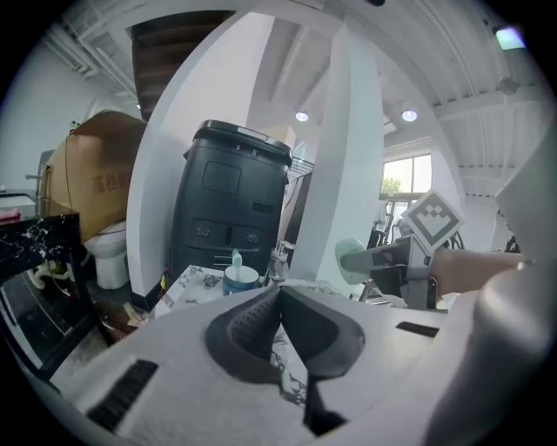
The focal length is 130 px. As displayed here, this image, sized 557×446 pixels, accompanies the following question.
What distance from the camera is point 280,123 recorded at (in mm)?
4314

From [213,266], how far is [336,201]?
23.10 inches

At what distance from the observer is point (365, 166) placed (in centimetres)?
41.1

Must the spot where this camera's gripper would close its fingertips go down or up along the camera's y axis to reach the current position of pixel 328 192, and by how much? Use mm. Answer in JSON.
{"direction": "up", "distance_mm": 165}

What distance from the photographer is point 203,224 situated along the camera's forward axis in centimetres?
52.9

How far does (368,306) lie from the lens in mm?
61

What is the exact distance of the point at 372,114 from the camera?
0.39 metres

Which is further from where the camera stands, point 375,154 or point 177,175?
point 177,175

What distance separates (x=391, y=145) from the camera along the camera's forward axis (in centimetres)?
369.6

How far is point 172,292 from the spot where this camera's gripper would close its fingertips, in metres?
0.25

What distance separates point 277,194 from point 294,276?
414 mm

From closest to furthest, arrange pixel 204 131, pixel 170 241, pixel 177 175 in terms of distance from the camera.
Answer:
pixel 204 131 < pixel 170 241 < pixel 177 175

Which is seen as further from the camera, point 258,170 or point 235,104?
point 235,104

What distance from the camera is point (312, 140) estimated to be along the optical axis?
480.6cm

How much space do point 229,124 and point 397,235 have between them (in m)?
3.03

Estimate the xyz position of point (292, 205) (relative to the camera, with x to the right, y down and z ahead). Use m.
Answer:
(0.115, -0.143, 1.058)

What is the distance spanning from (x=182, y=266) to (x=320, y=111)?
616.4 cm

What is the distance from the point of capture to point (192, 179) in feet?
1.63

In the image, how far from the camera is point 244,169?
1.849ft

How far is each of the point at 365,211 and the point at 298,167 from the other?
5.77 m

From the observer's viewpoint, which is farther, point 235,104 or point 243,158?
point 235,104

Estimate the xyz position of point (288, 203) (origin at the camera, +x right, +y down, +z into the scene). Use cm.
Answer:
(8.7, -17.1, 115.8)

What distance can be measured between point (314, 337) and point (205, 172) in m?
0.62

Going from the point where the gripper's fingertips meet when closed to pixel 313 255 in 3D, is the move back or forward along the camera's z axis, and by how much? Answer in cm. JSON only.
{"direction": "forward", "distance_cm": 36.1}

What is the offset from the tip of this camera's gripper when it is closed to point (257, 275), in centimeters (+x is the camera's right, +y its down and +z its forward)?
(-5.5, 6.2, 16.2)

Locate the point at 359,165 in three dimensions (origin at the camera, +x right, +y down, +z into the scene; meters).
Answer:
(0.290, -0.203, 0.404)

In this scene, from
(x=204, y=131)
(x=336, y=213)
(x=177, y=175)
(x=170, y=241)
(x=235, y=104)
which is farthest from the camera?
(x=235, y=104)
